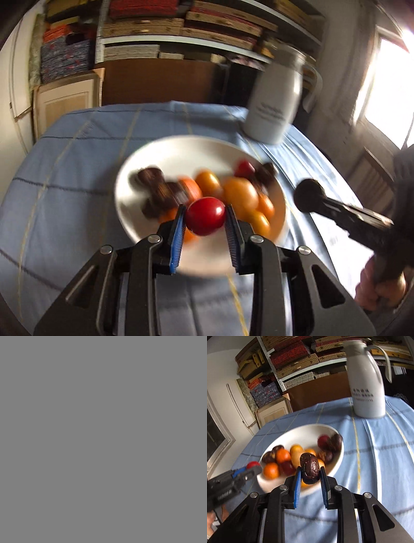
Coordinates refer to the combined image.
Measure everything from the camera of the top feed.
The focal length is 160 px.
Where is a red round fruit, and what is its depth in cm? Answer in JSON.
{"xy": [206, 219], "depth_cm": 10.7}
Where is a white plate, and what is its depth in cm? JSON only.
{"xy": [186, 153], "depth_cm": 30.3}
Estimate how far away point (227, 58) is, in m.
1.012
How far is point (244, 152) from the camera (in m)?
0.309
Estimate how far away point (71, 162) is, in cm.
24.0
